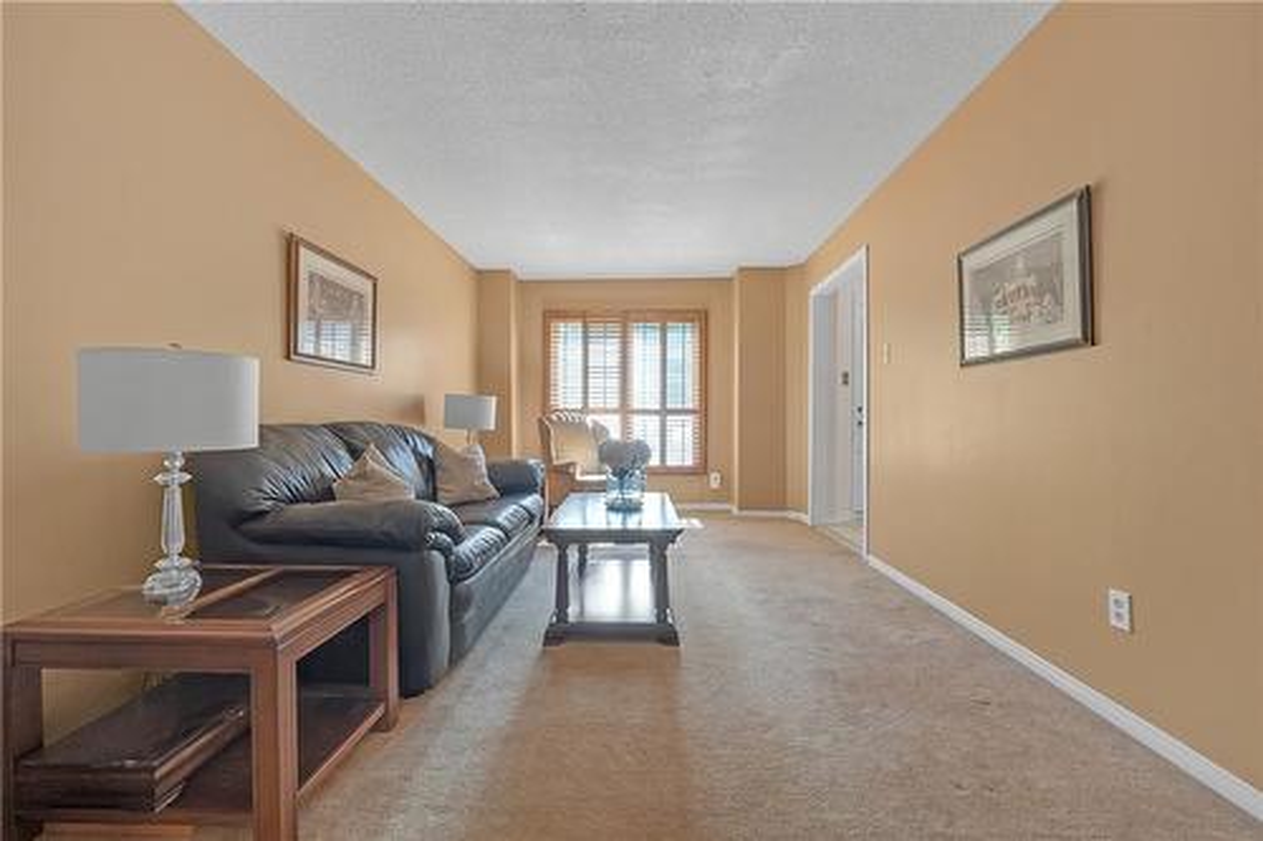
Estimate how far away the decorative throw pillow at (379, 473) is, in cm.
278.0
